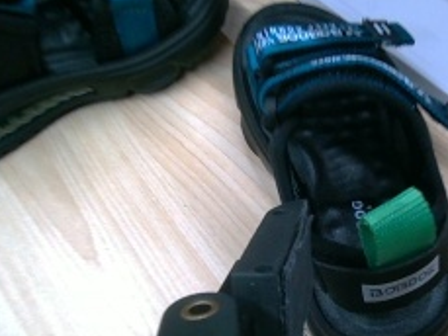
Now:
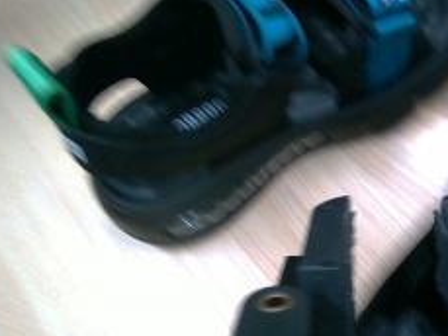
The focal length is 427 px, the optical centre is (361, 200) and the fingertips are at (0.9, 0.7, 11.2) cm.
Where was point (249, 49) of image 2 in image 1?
out of view
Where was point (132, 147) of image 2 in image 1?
out of view
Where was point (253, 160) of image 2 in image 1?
[12, 101]
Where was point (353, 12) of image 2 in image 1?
out of view
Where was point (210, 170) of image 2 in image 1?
out of view
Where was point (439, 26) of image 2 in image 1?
[192, 3]
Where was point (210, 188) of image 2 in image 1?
out of view
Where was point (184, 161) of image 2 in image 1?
out of view
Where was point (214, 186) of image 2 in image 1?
out of view
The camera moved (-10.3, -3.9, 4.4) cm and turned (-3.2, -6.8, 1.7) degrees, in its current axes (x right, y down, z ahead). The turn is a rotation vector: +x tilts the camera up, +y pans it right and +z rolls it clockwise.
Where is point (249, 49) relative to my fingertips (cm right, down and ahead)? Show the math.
Match in image 1: out of view, so can't triangulate
Depth by eye ≈ 13.9 cm
Right of the camera = (x − centre x) × depth ÷ focal length = (249 − 361) × 13.9 ÷ 427 = -3.6 cm
Down from the camera = (y − centre y) × depth ÷ focal length = (49 − 200) × 13.9 ÷ 427 = -4.9 cm
Offset = (right, down, depth) − fingertips = (-3.6, -4.9, 13.9) − (0.9, 0.7, 11.2) = (-4.5, -5.6, 2.7) cm
Between the fingers? no
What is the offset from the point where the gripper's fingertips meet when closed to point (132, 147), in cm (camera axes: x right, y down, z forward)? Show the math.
Match in image 1: out of view, so can't triangulate
Depth by eye ≈ 13.5 cm
Right of the camera = (x − centre x) × depth ÷ focal length = (132 − 361) × 13.5 ÷ 427 = -7.2 cm
Down from the camera = (y − centre y) × depth ÷ focal length = (147 − 200) × 13.5 ÷ 427 = -1.7 cm
Offset = (right, down, depth) − fingertips = (-7.2, -1.7, 13.5) − (0.9, 0.7, 11.2) = (-8.1, -2.4, 2.3) cm
Between the fingers? no
